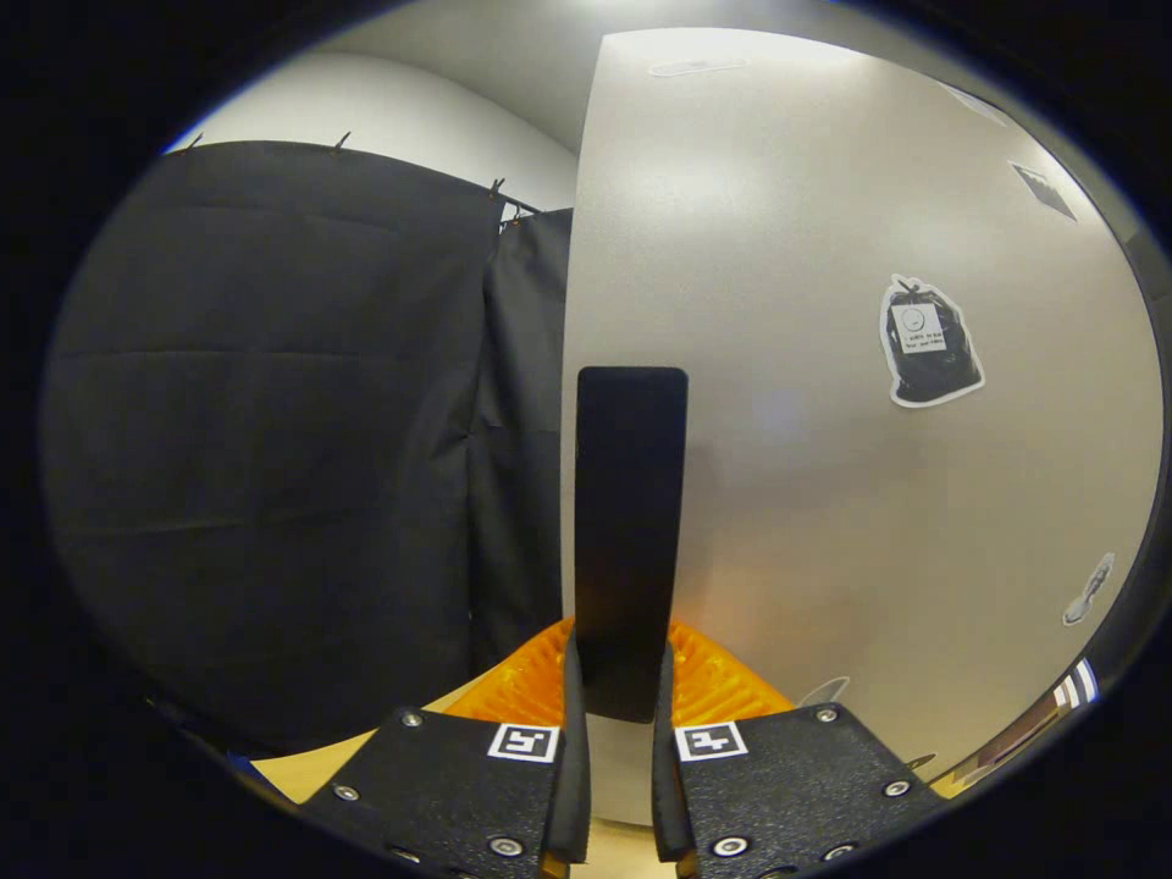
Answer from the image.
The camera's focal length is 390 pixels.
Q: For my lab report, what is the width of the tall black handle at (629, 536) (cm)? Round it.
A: 3 cm.
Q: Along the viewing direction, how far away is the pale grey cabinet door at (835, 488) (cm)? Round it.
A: 13 cm.
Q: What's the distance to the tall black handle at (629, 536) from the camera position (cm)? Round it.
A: 11 cm.
